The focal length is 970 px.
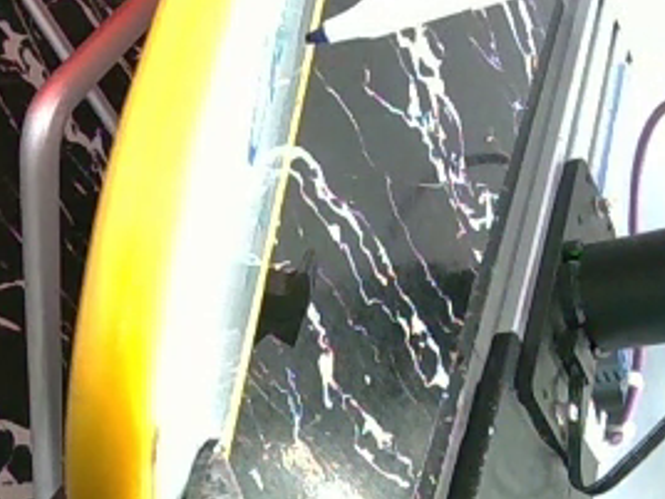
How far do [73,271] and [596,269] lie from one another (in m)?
0.366

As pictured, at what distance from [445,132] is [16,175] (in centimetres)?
28.9

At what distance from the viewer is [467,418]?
454 mm

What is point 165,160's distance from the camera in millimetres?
73

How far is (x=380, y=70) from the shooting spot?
0.457 metres

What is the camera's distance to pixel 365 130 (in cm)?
43.4

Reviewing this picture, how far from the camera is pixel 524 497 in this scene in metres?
0.480

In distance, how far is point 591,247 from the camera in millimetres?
576

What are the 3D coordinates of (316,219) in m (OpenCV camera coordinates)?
(-0.007, -0.011, 0.385)

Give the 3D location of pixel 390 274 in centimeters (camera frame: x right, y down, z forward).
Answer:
(2.4, 1.1, 42.6)

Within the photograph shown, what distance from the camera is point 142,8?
0.315m

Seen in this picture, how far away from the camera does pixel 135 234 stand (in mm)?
72

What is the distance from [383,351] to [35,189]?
0.631 feet

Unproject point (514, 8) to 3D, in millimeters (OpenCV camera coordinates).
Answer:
(106, -143, 628)

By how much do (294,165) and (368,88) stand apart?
8.2 centimetres

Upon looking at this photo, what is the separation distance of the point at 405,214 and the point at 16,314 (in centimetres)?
23.8

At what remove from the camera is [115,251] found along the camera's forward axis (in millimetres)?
72
